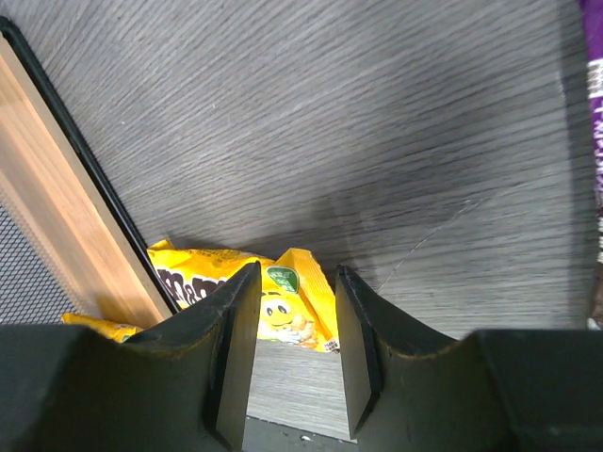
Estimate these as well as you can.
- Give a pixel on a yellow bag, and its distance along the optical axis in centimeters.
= [283, 306], 16.3 centimeters
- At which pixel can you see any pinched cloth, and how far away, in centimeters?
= not in this picture
